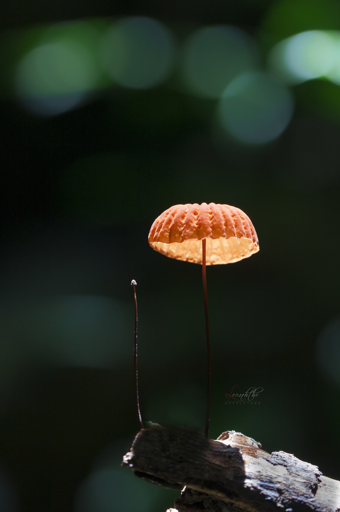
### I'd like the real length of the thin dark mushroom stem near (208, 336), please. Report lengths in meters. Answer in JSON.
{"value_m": 0.04}

